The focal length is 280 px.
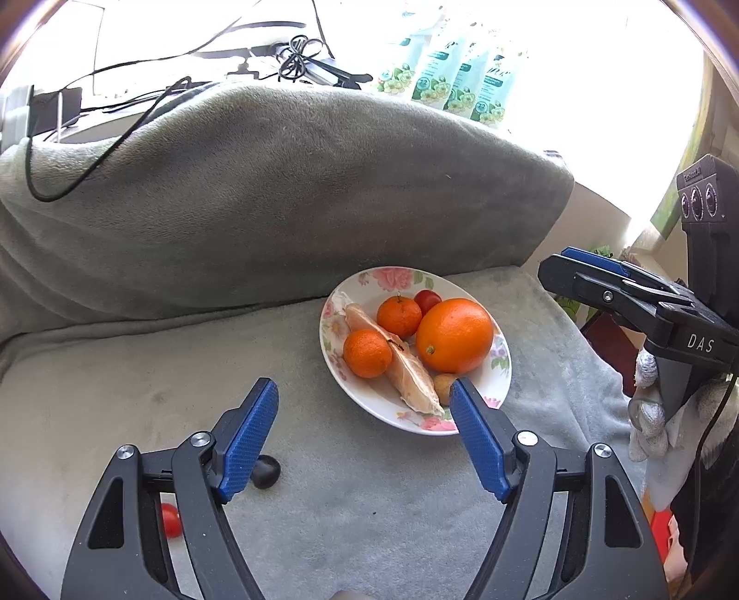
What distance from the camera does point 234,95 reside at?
0.120 metres

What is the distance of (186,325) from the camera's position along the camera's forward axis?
0.751 ft

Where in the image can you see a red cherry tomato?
(170, 519)

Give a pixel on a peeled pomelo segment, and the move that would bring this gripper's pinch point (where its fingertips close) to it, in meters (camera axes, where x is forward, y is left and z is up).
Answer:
[409,374], offset (0.068, -0.033, -0.015)

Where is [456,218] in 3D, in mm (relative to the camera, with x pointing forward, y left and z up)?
(284, -99, 94)

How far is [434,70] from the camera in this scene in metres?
0.308

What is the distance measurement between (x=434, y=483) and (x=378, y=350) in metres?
0.113

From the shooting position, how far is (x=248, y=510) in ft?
0.463

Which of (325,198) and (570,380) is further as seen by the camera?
(570,380)

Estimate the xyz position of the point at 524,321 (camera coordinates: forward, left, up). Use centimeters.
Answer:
(33.2, -21.2, -2.1)

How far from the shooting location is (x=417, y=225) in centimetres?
26.9

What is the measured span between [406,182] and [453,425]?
0.198m

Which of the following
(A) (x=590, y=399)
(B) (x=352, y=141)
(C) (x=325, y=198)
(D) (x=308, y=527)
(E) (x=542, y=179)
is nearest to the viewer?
(D) (x=308, y=527)

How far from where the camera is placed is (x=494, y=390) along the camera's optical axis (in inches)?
8.68

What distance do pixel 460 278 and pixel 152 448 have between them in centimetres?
38.7

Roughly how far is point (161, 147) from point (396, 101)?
0.171 m

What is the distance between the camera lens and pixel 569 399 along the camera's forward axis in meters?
0.252

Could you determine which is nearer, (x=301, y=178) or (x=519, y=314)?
(x=301, y=178)

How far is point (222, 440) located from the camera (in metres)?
0.071

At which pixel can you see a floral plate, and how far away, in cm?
(500, 383), 22.5 cm

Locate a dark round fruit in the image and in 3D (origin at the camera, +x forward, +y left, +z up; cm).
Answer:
(265, 470), at (15.3, 6.4, -10.6)
